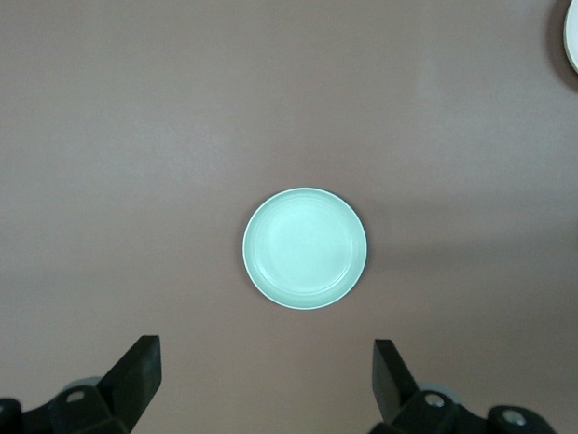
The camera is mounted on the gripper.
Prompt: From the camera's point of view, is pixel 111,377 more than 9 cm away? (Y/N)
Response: Y

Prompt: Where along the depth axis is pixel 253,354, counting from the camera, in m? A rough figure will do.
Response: 0.63 m

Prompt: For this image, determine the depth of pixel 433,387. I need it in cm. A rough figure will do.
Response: 64 cm

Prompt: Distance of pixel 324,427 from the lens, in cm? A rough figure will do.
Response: 65 cm

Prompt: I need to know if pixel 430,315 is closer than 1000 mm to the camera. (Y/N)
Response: Y

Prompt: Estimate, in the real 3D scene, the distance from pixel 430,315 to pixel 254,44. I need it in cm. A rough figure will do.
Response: 54 cm

